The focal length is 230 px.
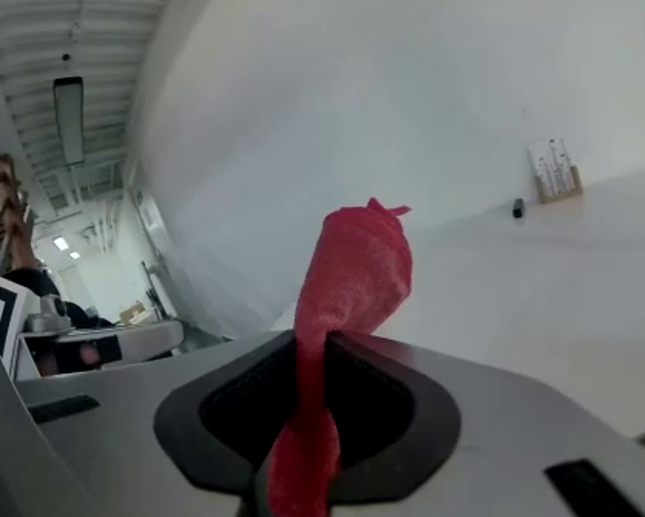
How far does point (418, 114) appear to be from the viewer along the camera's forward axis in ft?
1.628

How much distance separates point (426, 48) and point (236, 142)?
2.658 feet

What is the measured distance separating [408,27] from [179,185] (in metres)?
1.548

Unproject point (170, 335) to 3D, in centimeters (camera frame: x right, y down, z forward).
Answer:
(-13.3, 7.3, 18.6)

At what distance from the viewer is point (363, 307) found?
11.7 centimetres

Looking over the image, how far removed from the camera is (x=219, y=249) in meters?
1.398

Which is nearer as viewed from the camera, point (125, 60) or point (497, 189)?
point (497, 189)

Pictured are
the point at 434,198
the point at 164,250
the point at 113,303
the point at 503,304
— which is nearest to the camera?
the point at 503,304

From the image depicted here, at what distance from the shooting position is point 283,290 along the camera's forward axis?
1202 mm

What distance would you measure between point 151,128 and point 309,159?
1.473 m

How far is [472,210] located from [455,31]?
1.479 ft

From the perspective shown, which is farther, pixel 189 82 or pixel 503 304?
pixel 189 82

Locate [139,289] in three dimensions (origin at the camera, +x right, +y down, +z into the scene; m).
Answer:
(-2.796, 0.579, 3.105)

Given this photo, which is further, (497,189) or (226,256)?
(226,256)

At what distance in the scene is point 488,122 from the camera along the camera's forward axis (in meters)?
0.417

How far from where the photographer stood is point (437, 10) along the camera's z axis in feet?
1.064

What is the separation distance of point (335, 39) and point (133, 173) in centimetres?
247.6

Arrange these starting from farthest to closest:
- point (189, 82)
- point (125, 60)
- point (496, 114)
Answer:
point (125, 60)
point (189, 82)
point (496, 114)

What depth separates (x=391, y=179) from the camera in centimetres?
62.9

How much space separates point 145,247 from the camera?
257.6 centimetres

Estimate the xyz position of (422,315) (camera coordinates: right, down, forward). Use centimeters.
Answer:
(18.1, 10.9, 41.4)

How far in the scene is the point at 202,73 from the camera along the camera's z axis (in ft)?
2.676

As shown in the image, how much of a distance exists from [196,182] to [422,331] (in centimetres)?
136.6
